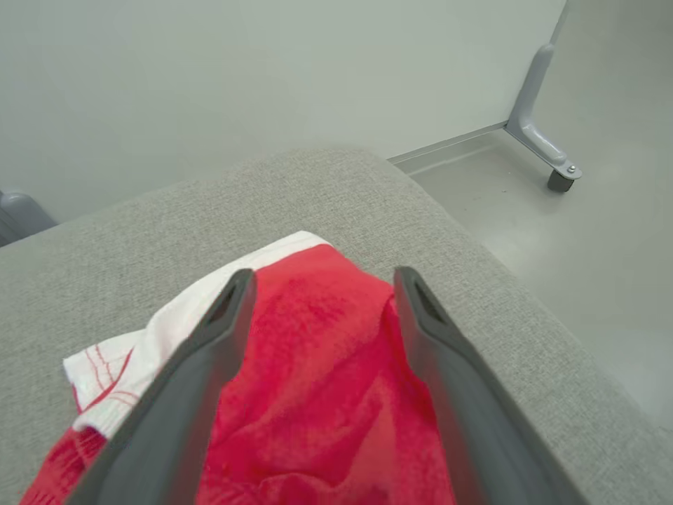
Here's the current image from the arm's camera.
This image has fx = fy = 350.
**How far apart are the surface at (601, 464) and the surface at (593, 405) in real space, point to point? Measure in millimeters.**
29 mm

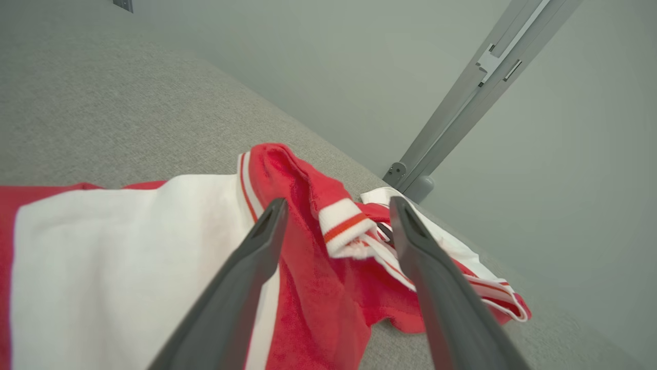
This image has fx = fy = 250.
**How far apart are the surface at (500, 341) and the surface at (128, 109) in real space, point to point? Measure in millimeters.**
295 mm

